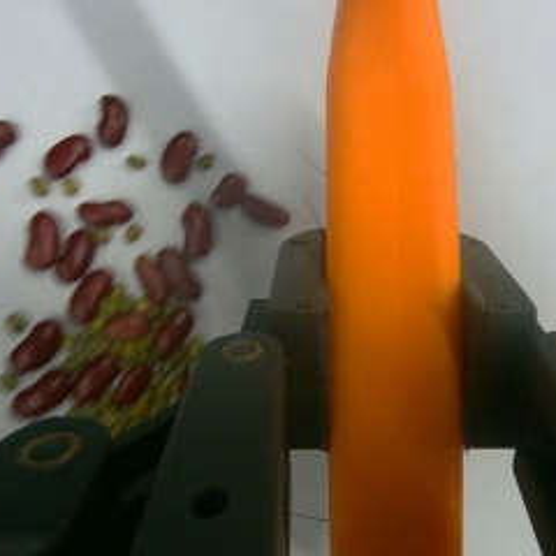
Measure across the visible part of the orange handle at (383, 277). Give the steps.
Physical span ≈ 1.9 cm
Opposite edges: (327, 278), (459, 277)
Apparent span = √((459 - 327)² + (278 - 277)²) = 132 px
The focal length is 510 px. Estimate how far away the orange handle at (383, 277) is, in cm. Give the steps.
Depth = focal length × physical span / apparent span = 510 × 1.9 / 132 = 7.3 cm
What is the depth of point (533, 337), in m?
0.070
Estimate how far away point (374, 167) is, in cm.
7.0
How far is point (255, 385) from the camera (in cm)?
6.1
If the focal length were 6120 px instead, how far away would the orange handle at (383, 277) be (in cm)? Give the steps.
Depth = focal length × physical span / apparent span = 6120 × 1.9 / 132 = 88.1 cm
